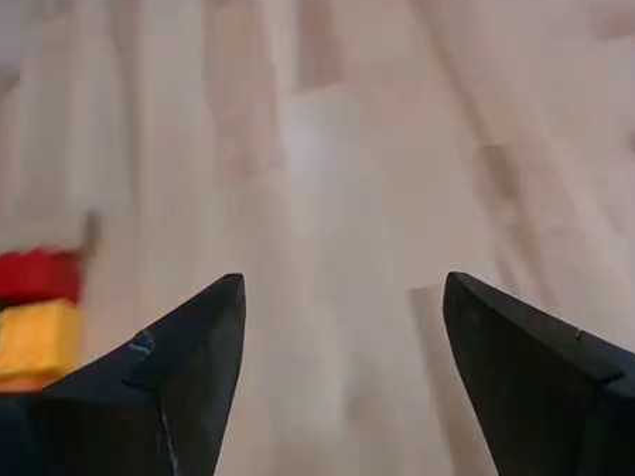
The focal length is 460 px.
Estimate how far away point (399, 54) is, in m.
0.271
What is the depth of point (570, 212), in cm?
21.4
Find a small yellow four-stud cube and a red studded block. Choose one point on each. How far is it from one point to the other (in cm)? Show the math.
Small yellow four-stud cube: pixel (36, 328), depth ≈ 21.6 cm
Red studded block: pixel (33, 277), depth ≈ 22.1 cm
Offset across the image ≈ 2.4 cm
Depth offset = 22.1 - 21.6 = 0.5 cm
Straight-line distance = √(offset across the image² + depth offset²) = √(2.4² + 0.5²) = 2.5 cm
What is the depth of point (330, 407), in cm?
19.9
